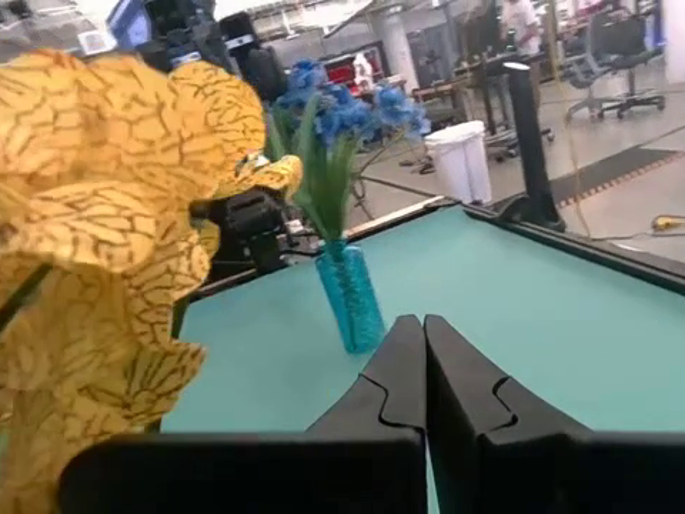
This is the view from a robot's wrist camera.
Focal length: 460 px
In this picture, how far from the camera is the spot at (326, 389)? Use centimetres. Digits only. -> 49.3
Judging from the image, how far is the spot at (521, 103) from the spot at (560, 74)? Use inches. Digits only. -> 91.0
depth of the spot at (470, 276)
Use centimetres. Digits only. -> 62.1
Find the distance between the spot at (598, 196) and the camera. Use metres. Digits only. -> 2.990
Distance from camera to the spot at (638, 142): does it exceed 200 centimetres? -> Yes
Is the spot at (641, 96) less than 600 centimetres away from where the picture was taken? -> Yes
